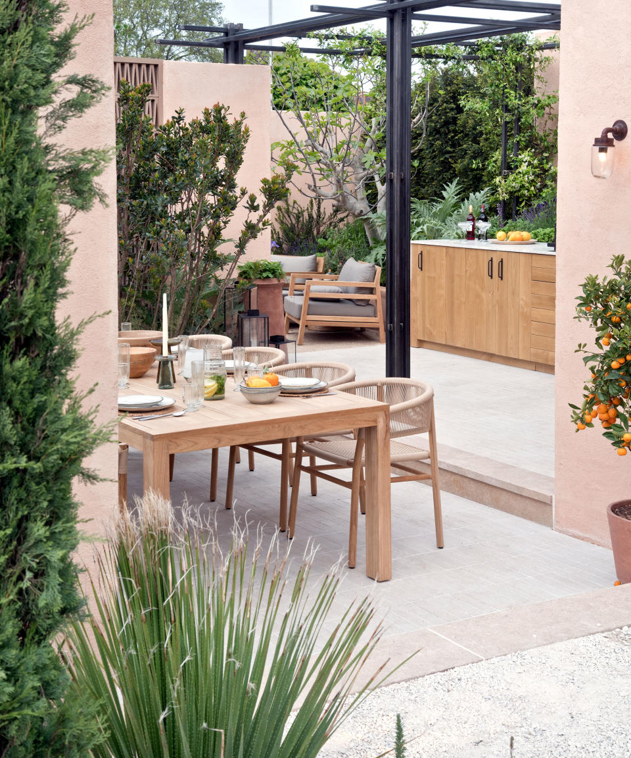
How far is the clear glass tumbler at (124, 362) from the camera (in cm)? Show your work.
Opposite edges: (123, 342), (123, 387)
Physical size ≈ 20.8 cm
Size in the image = 387 - 342 = 45 px
Focal length ≈ 970 px
Depth = focal length · physical size / size in the image = 970 · 20.8 / 45 = 448.4 cm
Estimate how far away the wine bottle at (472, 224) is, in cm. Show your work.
Opposite edges: (471, 205), (470, 240)
Physical size ≈ 37.4 cm
Size in the image = √((471 - 470)² + (240 - 205)²) = 35 px
Depth = focal length · physical size / size in the image = 970 · 37.4 / 35 = 1036.5 cm
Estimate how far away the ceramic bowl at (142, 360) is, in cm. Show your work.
Opposite edges: (139, 346), (139, 377)
Physical size ≈ 15.7 cm
Size in the image = 377 - 346 = 31 px
Depth = focal length · physical size / size in the image = 970 · 15.7 / 31 = 491.3 cm
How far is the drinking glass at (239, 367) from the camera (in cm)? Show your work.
Opposite edges: (236, 346), (237, 387)
Physical size ≈ 19.5 cm
Size in the image = √((237 - 236)² + (387 - 346)²) = 41 px
Depth = focal length · physical size / size in the image = 970 · 19.5 / 41 = 461.3 cm
